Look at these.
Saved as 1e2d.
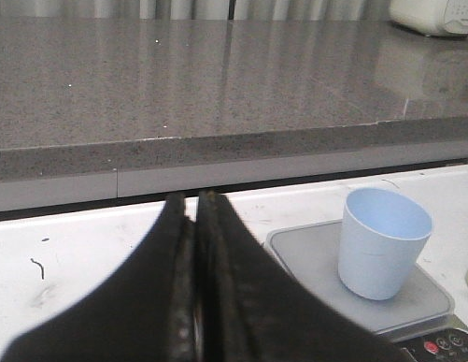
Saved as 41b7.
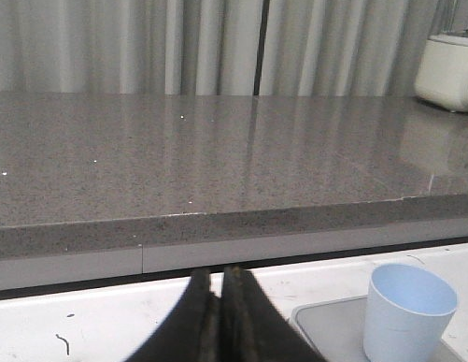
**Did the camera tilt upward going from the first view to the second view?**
Yes

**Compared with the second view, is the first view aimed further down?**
Yes

